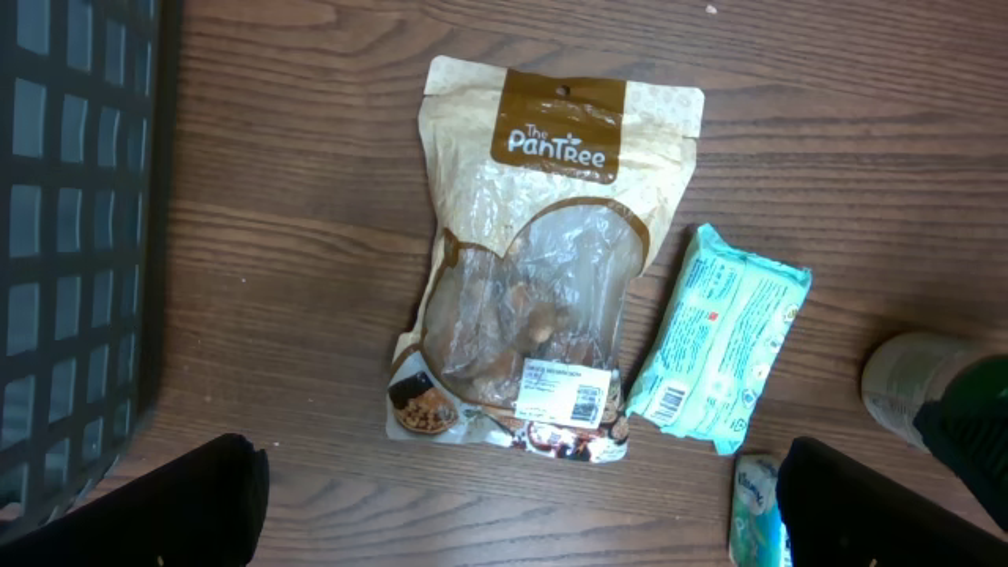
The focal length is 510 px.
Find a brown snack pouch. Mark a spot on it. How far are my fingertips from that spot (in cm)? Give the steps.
Where the fingertips would meet: pixel (501, 466), depth ≈ 9.5 cm
Brown snack pouch: pixel (561, 155), depth ≈ 27.8 cm
Forward = object depth - fingertip depth = 27.8 - 9.5 = 18.3 cm
Right of the fingertips ≈ 3.1 cm
Down from the fingertips ≈ -10.4 cm
Distance = √(forward² + right² + down²) = √(18.3² + 3.1² + (-10.4)²) = 21.3 cm
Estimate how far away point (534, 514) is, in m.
0.334
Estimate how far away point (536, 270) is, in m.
0.282
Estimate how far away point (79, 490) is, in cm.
23.6
